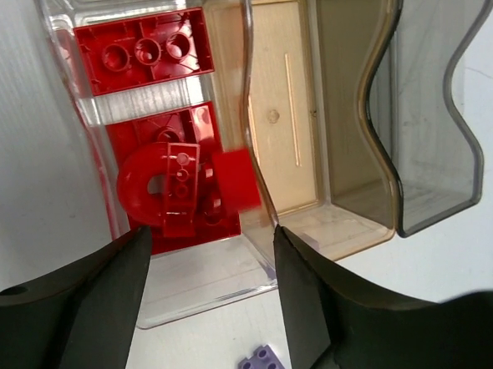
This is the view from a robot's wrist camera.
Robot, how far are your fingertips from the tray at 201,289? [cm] About 4.5 cm.
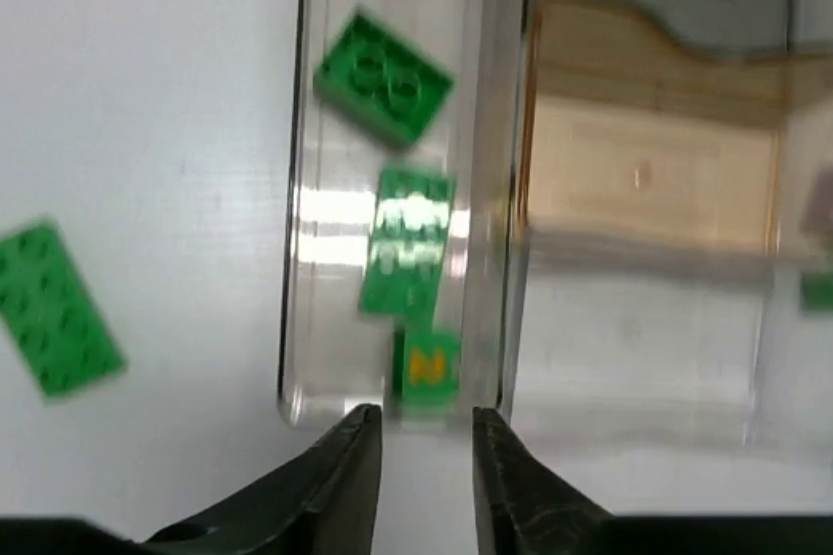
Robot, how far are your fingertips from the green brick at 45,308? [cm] About 17.7 cm.
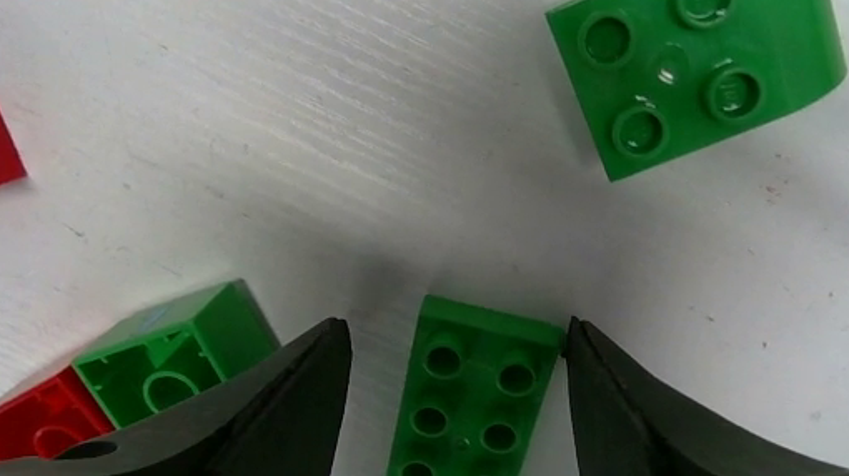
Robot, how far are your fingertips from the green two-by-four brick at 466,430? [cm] About 2.2 cm.
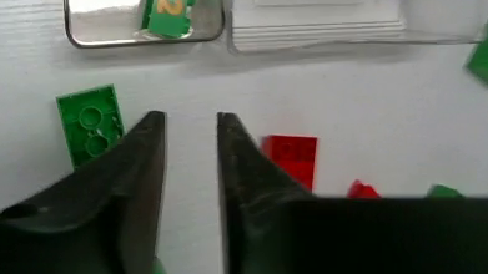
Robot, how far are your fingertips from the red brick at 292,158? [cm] About 5.3 cm.
